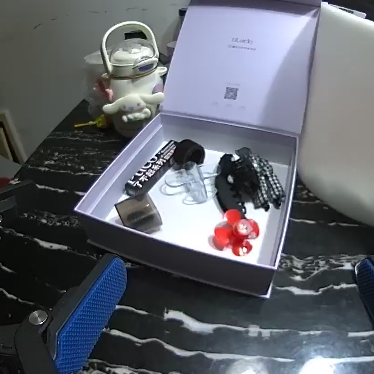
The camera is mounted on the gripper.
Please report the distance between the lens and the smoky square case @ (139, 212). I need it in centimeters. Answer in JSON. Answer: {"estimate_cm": 32.1}
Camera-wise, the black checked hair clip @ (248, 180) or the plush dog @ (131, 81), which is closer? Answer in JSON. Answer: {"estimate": "black checked hair clip"}
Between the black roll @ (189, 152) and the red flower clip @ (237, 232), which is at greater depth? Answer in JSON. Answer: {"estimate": "black roll"}
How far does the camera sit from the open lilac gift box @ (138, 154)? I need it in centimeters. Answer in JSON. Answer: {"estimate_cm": 40.7}
